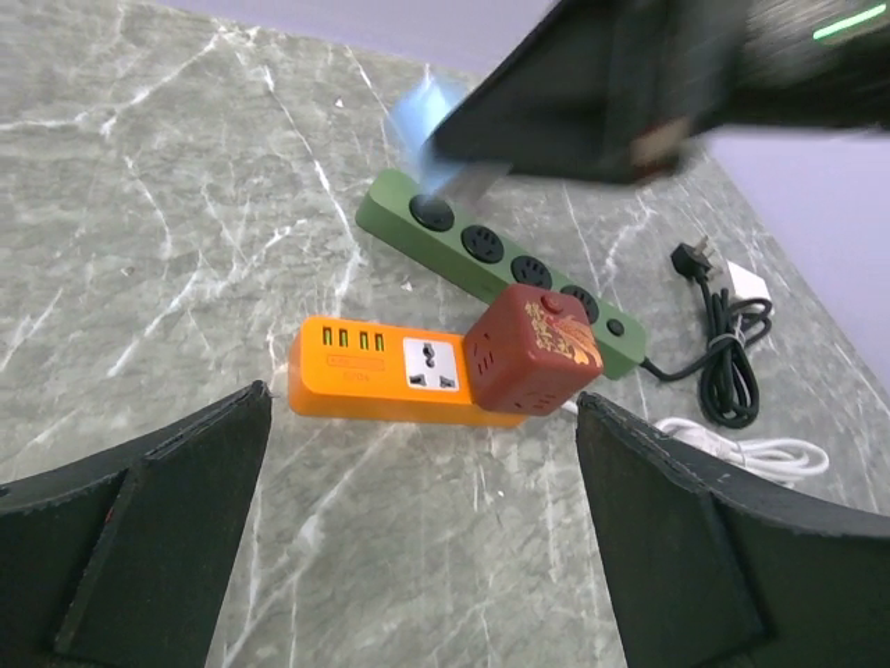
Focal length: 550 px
If the image is read out row by row starting from the top, is the green power strip at pixel 440,237 reached after the red adapter?
No.

If the orange power strip at pixel 353,369 were moved to the other side of the red adapter, which way would it travel in the picture, right or left?
Right.

In image pixels, stepping by dx = x of the orange power strip at pixel 353,369 minus x of the red adapter moves you which way, left or right?
Left.

